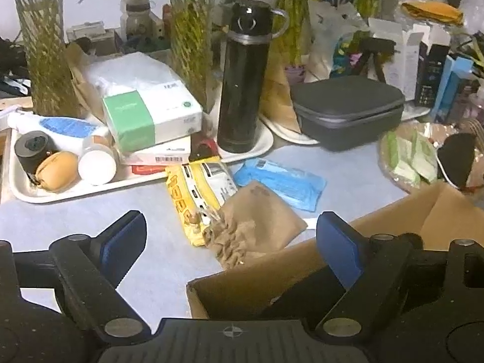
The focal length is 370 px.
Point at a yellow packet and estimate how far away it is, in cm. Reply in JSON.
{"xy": [200, 186], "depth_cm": 48.0}
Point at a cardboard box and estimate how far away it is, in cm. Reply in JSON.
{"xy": [438, 213], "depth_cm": 31.1}
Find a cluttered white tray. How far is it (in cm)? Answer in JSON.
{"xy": [21, 186], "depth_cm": 46.2}
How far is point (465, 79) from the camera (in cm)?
65.7
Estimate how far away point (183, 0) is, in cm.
58.0
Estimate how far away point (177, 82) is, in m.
0.58
